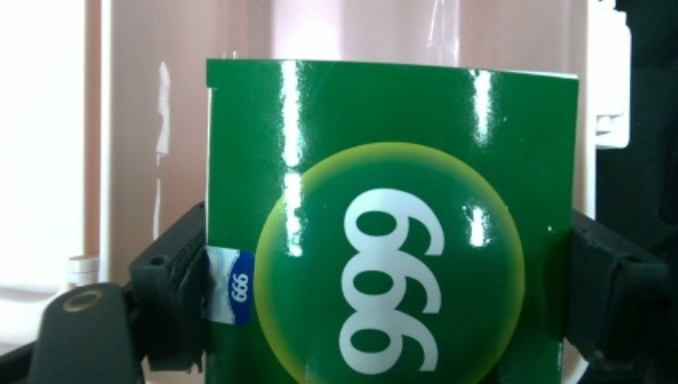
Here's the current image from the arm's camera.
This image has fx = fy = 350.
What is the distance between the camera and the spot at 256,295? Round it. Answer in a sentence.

Looking through the camera, the spot at 256,295 is about 7 cm away.

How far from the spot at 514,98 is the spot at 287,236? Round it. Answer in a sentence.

Between the spot at 287,236 and the spot at 514,98, the distance is 5 cm.

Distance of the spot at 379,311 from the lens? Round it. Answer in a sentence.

The scene depth at the spot at 379,311 is 7 cm.

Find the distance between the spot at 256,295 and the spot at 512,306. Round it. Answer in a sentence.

The actual distance between the spot at 256,295 and the spot at 512,306 is close to 5 cm.

